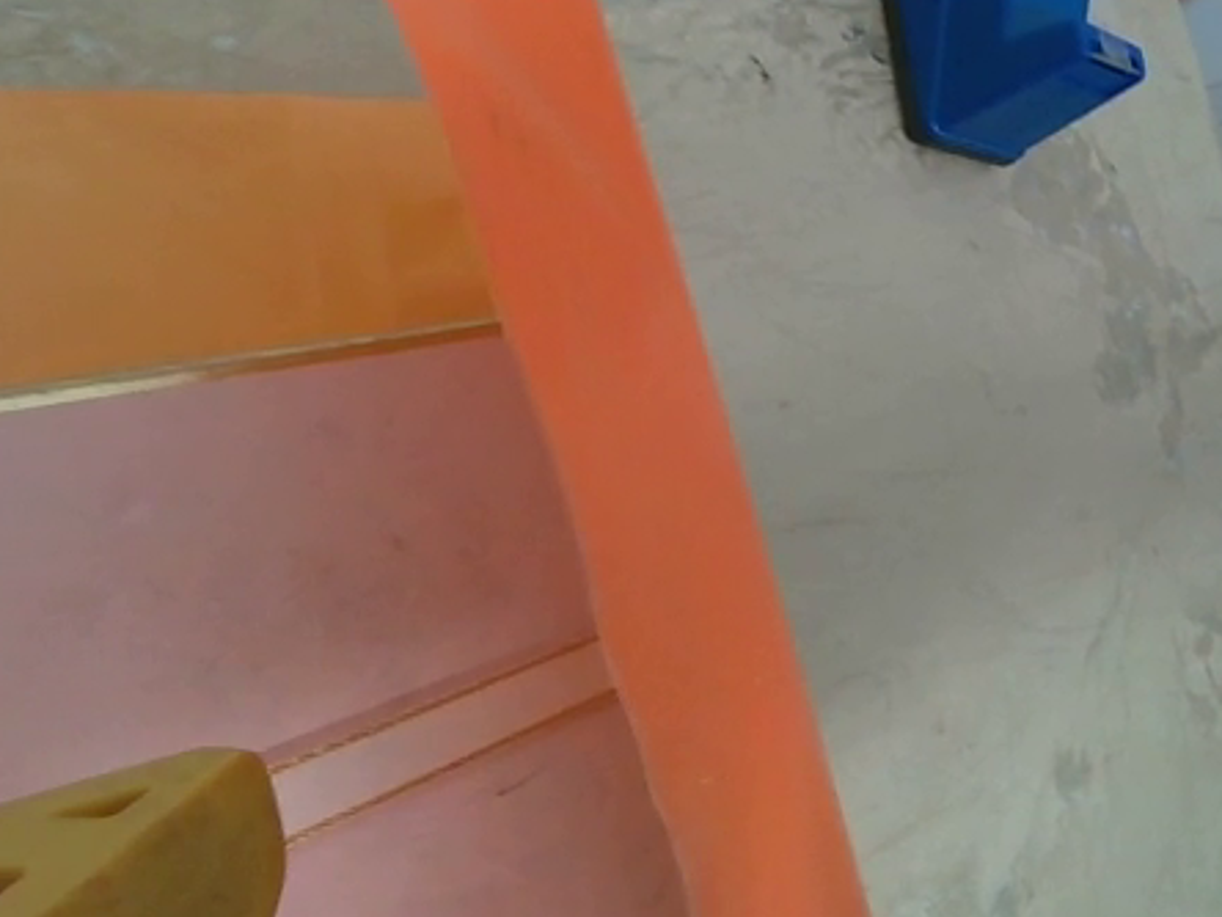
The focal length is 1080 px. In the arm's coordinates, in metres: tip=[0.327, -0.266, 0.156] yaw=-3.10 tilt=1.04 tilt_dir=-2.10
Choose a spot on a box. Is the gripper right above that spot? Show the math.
Box: at (174, 596)
Spot straight below the gripper: (389, 783)
Gap right in the image ≈ -0.031 m
Gap up in the image ≈ 0.021 m
Image right, in the arm's axes = (cos(yaw), sin(yaw)) = (cos(-3.10), sin(-3.10)) = (-0.999, -0.042)
Image up, in the arm's axes = (-sin(yaw), cos(yaw)) = (0.042, -0.999)
Move = gap right × image right + gap up × image up = -0.031 × (-0.999, -0.042) + 0.021 × (0.042, -0.999) = (0.032, -0.020) m
Target = tip + move = (0.327, -0.266) + (0.032, -0.020) = (0.359, -0.286) m
Length of the move = √(0.032² + (-0.020)²) = 0.038 m
Lined up (within 0.02 m)? 0.038 ≥ 0.02, so no
